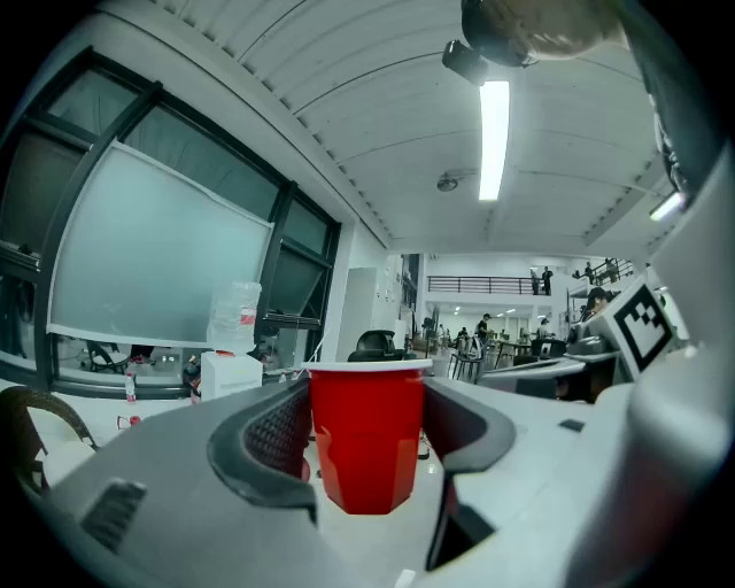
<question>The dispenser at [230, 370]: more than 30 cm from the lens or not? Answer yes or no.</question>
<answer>yes</answer>
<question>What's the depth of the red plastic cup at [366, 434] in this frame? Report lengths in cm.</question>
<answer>8.5 cm</answer>
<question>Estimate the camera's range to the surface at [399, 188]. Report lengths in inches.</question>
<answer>80.6 in</answer>
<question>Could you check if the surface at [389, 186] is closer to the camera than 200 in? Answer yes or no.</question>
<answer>yes</answer>
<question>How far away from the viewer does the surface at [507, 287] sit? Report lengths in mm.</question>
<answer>3787 mm</answer>
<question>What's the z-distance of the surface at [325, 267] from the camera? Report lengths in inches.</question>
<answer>89.5 in</answer>
